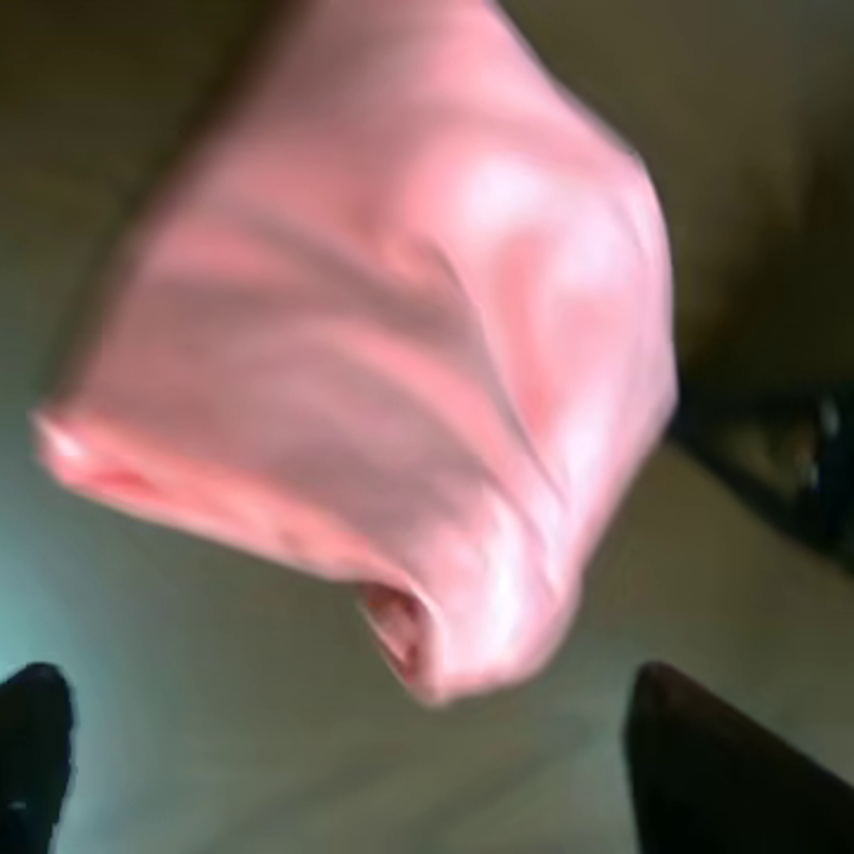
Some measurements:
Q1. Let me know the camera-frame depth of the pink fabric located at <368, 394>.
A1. 195 millimeters

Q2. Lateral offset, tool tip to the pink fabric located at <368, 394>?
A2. 9 millimeters right

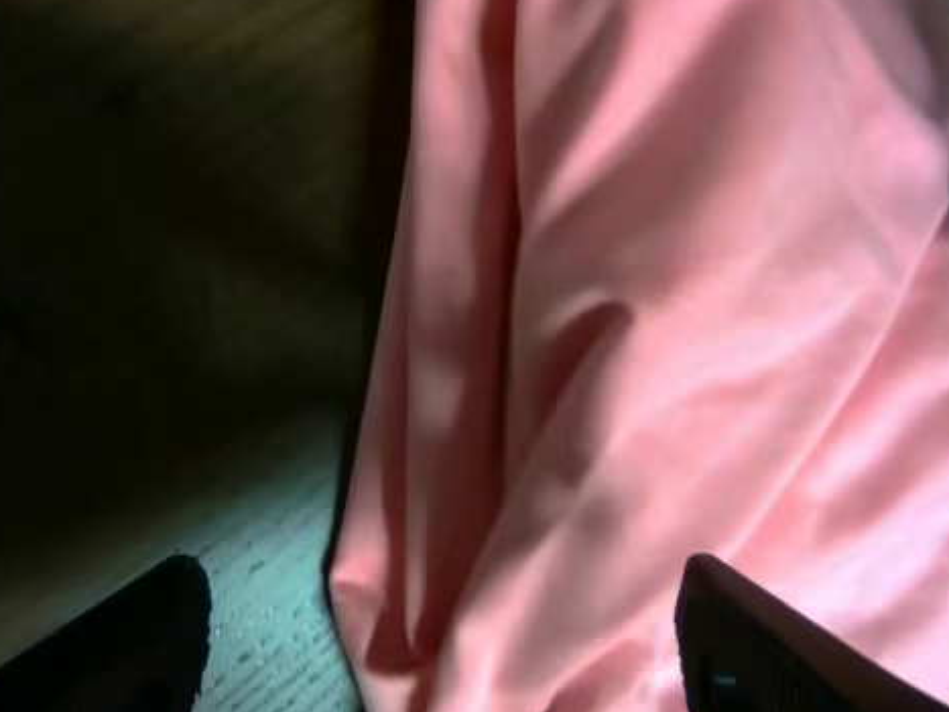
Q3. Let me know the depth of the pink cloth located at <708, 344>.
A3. 115 millimeters

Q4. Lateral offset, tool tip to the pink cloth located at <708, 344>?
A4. 49 millimeters right

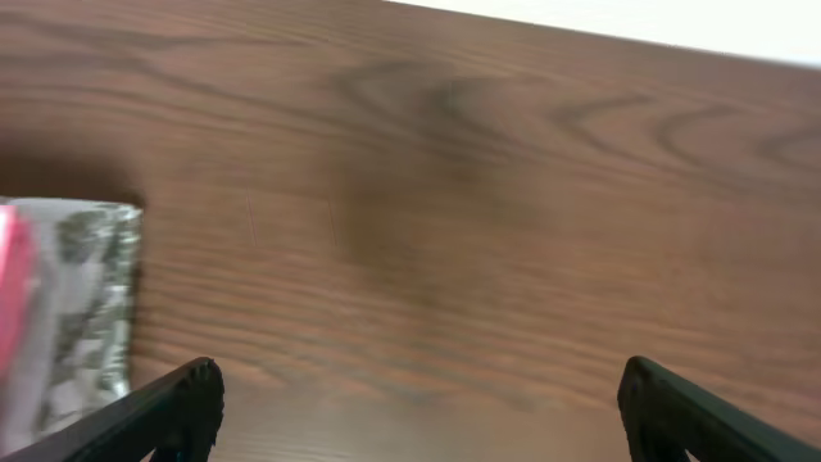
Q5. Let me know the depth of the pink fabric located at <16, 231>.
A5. 220 millimeters

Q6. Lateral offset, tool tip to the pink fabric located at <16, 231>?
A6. 212 millimeters left

